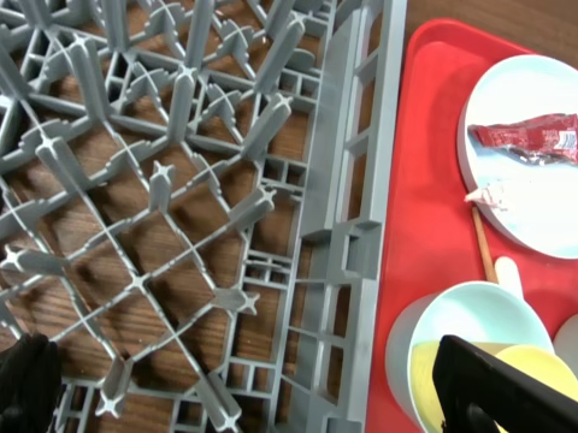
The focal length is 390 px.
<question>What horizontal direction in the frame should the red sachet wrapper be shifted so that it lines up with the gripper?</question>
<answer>left</answer>
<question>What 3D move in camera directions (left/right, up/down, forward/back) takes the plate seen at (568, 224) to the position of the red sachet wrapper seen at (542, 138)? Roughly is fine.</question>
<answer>3 cm left, 8 cm up and 1 cm back</answer>
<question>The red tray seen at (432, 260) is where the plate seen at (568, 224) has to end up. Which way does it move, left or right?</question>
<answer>left</answer>
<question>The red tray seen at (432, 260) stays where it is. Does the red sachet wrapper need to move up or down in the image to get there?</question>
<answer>down</answer>
